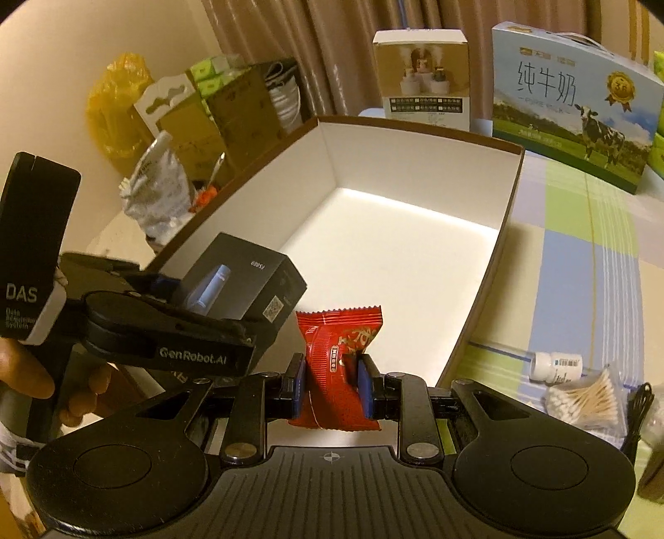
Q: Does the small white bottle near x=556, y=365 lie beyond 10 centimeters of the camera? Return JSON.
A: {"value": true}
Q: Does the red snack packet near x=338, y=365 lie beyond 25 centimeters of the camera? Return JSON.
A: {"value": false}
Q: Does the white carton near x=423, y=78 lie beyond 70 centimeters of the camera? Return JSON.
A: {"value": false}
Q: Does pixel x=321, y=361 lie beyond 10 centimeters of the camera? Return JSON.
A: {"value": true}
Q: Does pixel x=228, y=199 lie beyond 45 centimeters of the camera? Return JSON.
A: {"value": false}
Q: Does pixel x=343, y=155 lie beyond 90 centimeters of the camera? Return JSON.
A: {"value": false}
